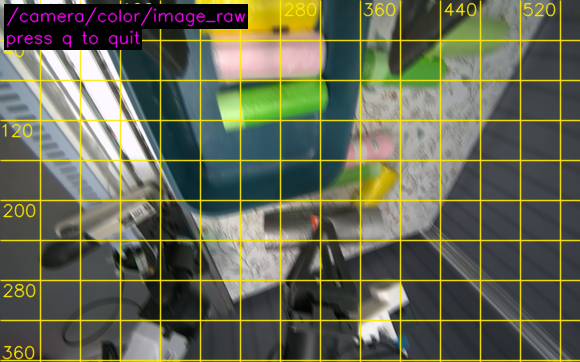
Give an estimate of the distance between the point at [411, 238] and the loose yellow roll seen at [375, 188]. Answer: 44.8 cm
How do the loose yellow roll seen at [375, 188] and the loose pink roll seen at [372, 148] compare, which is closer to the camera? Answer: the loose pink roll
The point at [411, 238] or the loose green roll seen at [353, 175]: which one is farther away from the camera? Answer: the point at [411, 238]
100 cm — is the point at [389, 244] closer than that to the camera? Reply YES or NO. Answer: YES
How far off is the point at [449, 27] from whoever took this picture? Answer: 6.6 cm
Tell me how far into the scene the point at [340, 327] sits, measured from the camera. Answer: 18.3 cm
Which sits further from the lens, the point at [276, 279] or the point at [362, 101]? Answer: the point at [276, 279]
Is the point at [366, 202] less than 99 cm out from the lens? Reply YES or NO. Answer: YES
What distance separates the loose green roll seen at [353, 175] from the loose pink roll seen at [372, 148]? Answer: 6.0 cm
